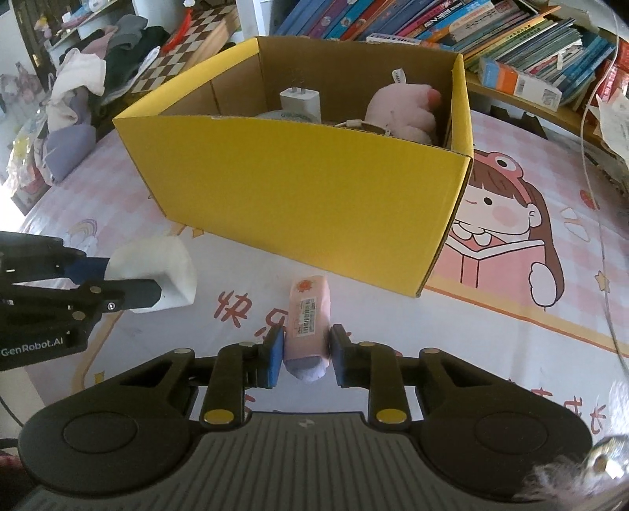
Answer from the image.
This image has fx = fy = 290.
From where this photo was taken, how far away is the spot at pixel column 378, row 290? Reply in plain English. It's 7.9 in away.
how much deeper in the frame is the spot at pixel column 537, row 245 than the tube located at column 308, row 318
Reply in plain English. 2.7 in.
